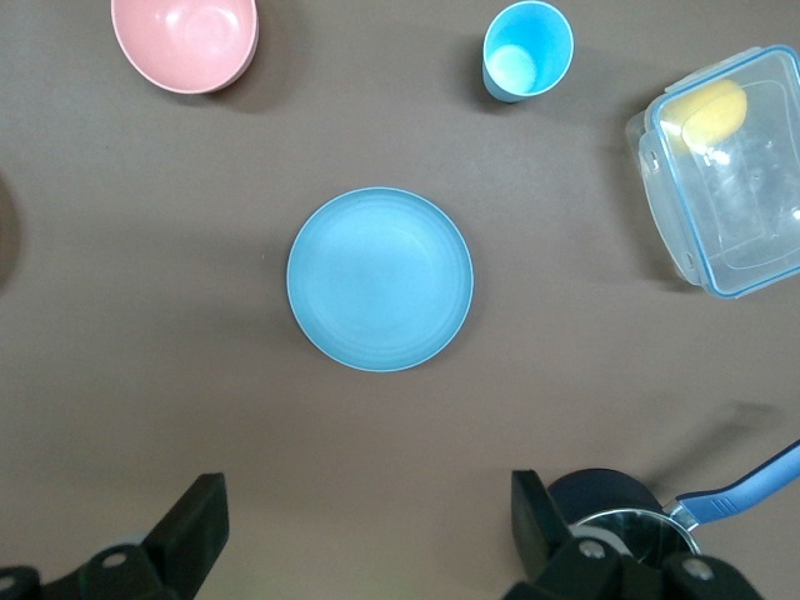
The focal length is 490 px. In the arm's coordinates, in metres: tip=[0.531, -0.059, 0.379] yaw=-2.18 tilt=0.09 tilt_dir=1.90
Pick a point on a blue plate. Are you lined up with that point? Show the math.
Blue plate: pixel (381, 280)
Spot straight below the gripper: (408, 291)
Gap right in the picture: about -0.029 m
Gap up in the picture: about 0.012 m
Picture right, in the arm's axes = (cos(yaw), sin(yaw)) = (cos(-2.18), sin(-2.18)) = (-0.572, -0.820)
Picture up, in the arm's axes = (-sin(yaw), cos(yaw)) = (0.820, -0.572)
Move = gap right * picture right + gap up * picture up = -0.029 * (-0.572, -0.820) + 0.012 * (0.820, -0.572) = (0.026, 0.017) m
Target = tip + move = (0.531, -0.059) + (0.026, 0.017) = (0.557, -0.042) m
Distance to move = sqrt(0.026^2 + 0.017^2) = 0.031 m
Lined up (within 0.02 m)? 0.031 >= 0.02, so no
